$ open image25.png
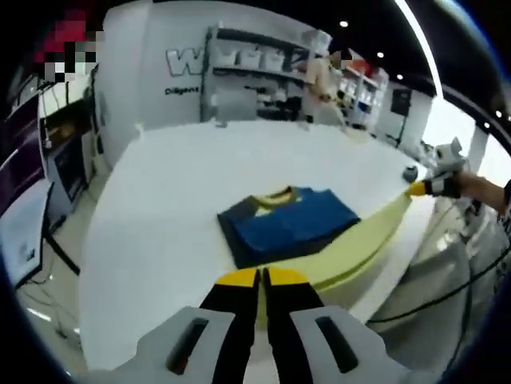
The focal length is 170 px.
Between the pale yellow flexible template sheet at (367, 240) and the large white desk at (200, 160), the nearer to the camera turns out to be the pale yellow flexible template sheet.
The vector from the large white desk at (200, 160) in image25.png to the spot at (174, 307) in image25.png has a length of three hundred fifty millimetres.
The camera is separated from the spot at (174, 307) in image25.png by one hundred seventy-five millimetres.
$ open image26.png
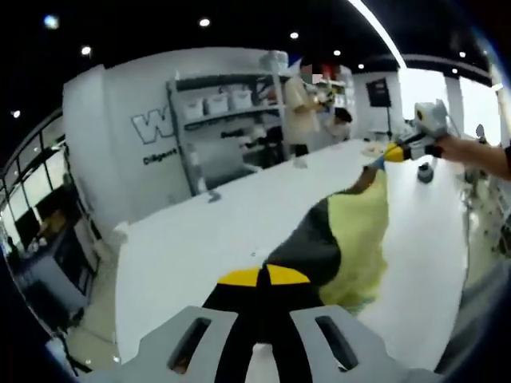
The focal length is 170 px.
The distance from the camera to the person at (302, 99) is one thousand four hundred thirty-one millimetres.
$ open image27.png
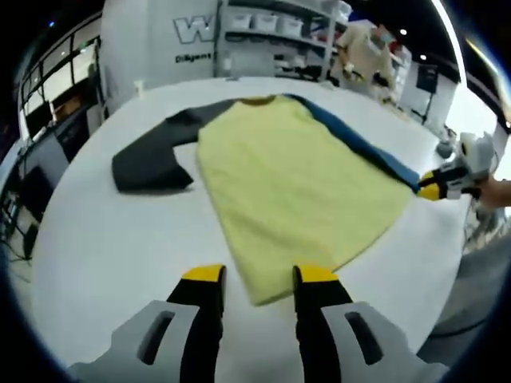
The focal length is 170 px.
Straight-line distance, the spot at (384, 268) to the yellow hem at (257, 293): one hundred fifty-four millimetres.
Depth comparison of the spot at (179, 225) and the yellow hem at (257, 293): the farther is the spot at (179, 225).
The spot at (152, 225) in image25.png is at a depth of two hundred fifty-nine millimetres.
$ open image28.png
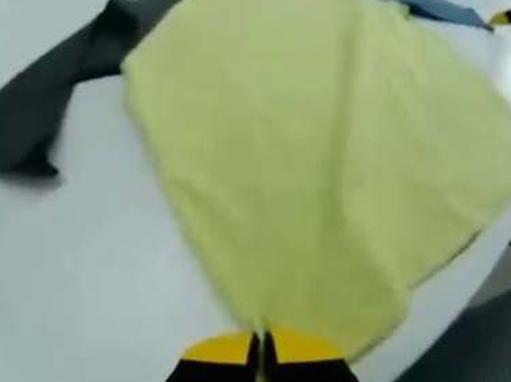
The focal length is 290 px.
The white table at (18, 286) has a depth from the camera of one hundred thirty-three millimetres.
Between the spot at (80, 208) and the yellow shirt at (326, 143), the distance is one hundred sixty-three millimetres.
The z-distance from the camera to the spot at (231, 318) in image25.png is fifty-five millimetres.
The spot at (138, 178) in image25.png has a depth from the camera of three hundred twenty-five millimetres.
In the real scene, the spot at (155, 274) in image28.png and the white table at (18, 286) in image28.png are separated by one hundred one millimetres, point to point.
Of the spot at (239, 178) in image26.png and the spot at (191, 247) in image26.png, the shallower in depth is the spot at (191, 247) in image26.png.
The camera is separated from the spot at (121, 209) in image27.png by one hundred seventy-four millimetres.
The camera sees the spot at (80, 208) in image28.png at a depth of one hundred sixty-two millimetres.
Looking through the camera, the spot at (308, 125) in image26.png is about one thousand five hundred twenty-seven millimetres away.
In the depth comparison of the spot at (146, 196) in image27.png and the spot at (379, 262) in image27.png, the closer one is the spot at (379, 262) in image27.png.
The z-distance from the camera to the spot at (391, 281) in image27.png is one hundred thirty-three millimetres.
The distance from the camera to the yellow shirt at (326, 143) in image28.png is one hundred seventy-eight millimetres.
